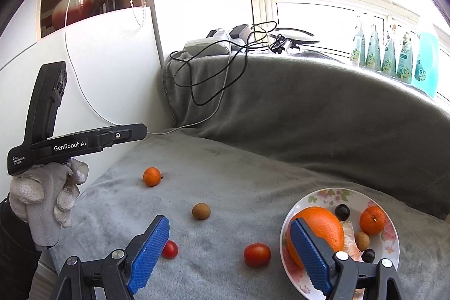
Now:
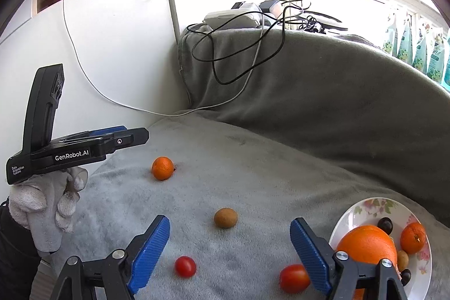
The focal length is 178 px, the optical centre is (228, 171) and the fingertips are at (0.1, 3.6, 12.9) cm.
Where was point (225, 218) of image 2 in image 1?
[200, 211]
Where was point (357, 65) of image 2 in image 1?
[307, 78]
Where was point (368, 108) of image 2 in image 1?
[321, 113]
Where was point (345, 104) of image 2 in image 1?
[301, 112]
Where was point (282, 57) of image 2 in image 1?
[246, 79]
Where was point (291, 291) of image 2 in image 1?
[254, 266]
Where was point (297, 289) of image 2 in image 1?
[258, 264]
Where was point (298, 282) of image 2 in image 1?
[259, 257]
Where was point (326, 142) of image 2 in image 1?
[289, 148]
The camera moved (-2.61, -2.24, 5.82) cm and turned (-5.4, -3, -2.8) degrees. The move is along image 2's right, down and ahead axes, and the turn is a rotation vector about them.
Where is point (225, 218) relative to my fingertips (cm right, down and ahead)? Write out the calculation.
Match in image 1: (200, 211)
Lens distortion: small
Without the rotation = (200, 211) rotated by (5.4, 3, 2.8) degrees = (208, 192)
Shift in y = 192 - 218 = -26 px
Pixels from centre = 192 - 171 = 21 px
Depth = (focal length * move down - pixels from centre * move ahead) / shift = (178 * (-2.24) - 21 * 5.82) / (-26) = (-398.72 - 122.22) / (-26) = -520.94 / (-26) = 20.0 cm
Right of the camera: about -0.4 cm
Down from the camera: about 5.5 cm
From the fingertips = (right, down, depth) - fingertips = (-0.4, 5.5, 20.0) - (0.1, 3.6, 12.9) = (-0.5, 1.9, 7.1) cm
Between the fingers? no
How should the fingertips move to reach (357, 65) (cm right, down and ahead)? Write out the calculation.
Match in image 1: (307, 78)
Lens distortion: too large to triangulate
Estimated depth: about 16.0 cm
Right of the camera: about 17.5 cm
Down from the camera: about -14.4 cm
From the fingertips = (right, down, depth) - fingertips = (17.5, -14.4, 16.0) - (0.1, 3.6, 12.9) = (17.4, -18.0, 3.1) cm
Between the fingers? no
